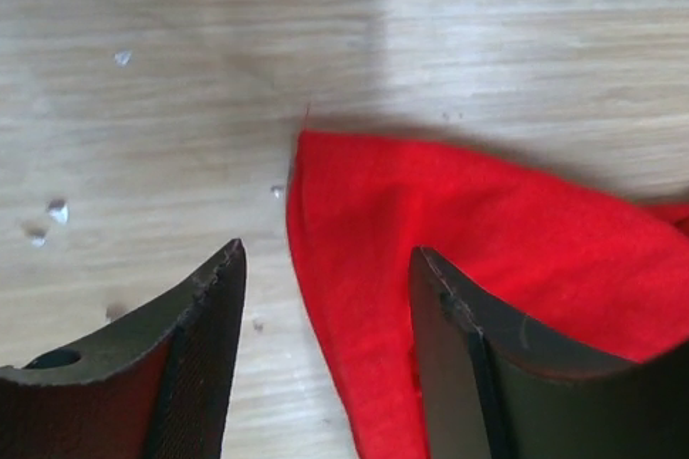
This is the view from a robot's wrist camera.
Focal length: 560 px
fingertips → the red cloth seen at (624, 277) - 11.1 centimeters
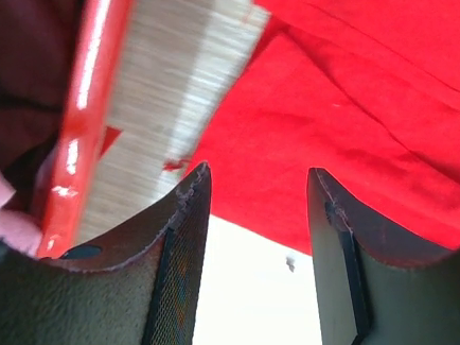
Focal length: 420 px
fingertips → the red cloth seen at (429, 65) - 13.3 centimeters
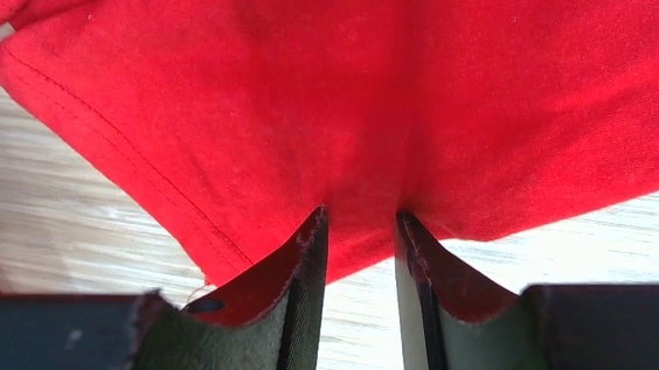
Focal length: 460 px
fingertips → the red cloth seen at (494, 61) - 6.4 centimeters
